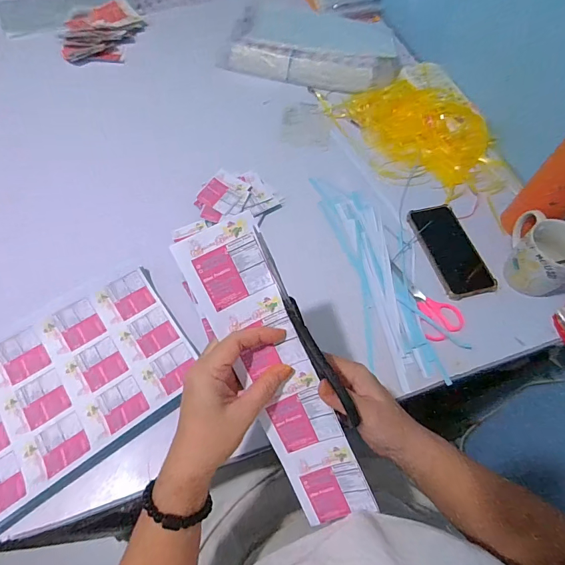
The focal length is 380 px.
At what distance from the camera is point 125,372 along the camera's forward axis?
49.0 centimetres

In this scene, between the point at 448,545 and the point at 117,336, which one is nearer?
the point at 448,545

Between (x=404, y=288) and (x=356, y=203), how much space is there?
0.177 m

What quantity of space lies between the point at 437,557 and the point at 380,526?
4.9cm

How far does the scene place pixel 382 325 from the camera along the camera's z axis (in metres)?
0.549

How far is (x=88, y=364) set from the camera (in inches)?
19.35

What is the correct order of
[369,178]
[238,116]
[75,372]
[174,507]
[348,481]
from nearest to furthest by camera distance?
[174,507] → [348,481] → [75,372] → [369,178] → [238,116]

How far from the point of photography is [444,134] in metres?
0.731

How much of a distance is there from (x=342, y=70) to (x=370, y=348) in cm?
60.6

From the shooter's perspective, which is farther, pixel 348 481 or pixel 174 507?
pixel 348 481

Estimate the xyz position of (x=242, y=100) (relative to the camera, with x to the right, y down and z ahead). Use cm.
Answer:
(-8.3, -37.5, 79.1)

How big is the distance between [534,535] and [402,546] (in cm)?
14.0

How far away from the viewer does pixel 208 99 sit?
77.9cm

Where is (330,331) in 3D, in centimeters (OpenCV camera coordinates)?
(6.7, 6.9, 54.3)

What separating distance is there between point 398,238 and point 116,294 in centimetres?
43.4

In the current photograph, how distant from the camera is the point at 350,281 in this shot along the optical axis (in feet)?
1.932

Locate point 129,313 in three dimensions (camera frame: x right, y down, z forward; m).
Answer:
(-0.211, 0.043, 0.530)

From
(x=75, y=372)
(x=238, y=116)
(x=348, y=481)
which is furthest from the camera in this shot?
(x=238, y=116)

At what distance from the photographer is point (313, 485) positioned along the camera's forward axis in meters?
0.354

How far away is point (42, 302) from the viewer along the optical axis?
531 millimetres

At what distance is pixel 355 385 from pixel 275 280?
0.125m

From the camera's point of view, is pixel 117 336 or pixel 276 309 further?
pixel 117 336

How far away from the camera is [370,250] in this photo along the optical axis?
23.80 inches
